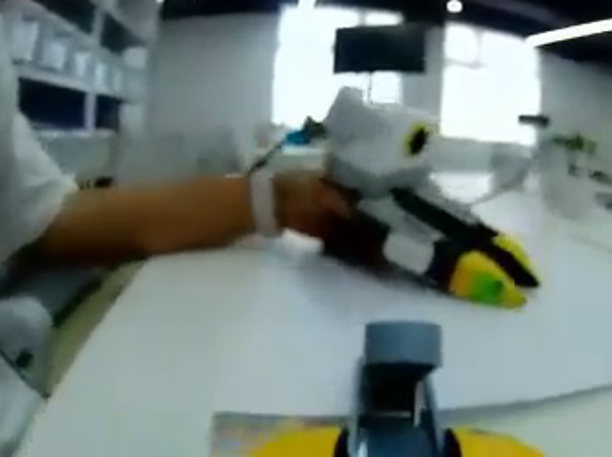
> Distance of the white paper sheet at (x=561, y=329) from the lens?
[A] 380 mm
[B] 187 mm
[B]
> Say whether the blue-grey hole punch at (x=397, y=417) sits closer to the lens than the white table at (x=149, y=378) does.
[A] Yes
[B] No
[A]
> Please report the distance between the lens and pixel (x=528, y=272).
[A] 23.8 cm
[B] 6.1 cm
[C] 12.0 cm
[A]
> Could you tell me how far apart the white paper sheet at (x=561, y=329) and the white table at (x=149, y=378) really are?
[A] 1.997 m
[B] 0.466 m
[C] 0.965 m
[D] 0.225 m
[D]
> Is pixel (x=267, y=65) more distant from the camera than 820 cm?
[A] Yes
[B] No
[B]
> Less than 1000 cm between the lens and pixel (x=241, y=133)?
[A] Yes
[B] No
[A]
